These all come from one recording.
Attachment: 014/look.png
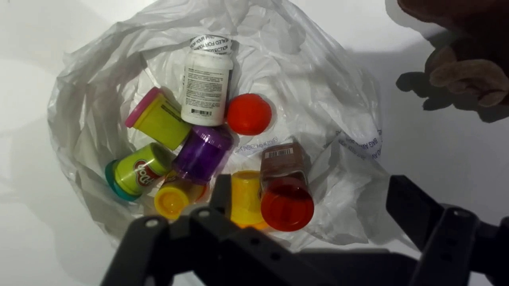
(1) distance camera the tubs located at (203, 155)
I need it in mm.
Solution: 290 millimetres
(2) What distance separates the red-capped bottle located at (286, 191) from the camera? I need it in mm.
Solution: 234 millimetres
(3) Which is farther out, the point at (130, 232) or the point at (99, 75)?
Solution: The point at (99, 75)
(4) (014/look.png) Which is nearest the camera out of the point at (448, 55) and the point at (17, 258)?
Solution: The point at (448, 55)
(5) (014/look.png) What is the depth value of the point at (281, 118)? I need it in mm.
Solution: 311 millimetres
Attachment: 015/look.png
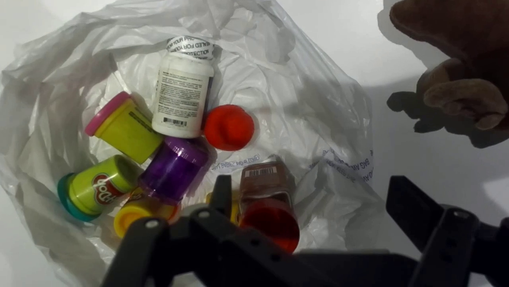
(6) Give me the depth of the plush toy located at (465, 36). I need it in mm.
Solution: 239 millimetres
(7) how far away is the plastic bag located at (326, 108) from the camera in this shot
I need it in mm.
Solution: 240 millimetres
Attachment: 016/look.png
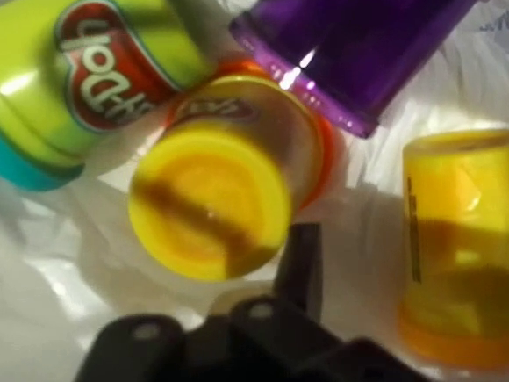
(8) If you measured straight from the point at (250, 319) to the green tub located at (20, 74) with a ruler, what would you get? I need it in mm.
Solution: 82 millimetres
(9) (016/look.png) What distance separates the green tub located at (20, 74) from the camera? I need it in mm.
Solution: 156 millimetres
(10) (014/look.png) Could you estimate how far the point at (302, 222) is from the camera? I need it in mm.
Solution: 236 millimetres
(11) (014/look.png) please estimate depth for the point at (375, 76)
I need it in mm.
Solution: 304 millimetres
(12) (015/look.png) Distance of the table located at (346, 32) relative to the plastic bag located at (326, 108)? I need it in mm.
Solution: 84 millimetres
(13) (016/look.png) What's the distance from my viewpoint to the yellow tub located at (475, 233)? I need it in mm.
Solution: 164 millimetres
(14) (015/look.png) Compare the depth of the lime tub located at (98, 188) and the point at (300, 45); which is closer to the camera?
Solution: The point at (300, 45)
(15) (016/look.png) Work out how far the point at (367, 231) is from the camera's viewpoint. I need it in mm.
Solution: 197 millimetres
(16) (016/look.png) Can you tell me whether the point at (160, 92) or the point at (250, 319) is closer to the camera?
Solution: The point at (250, 319)
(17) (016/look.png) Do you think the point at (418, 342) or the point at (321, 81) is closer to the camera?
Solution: The point at (321, 81)
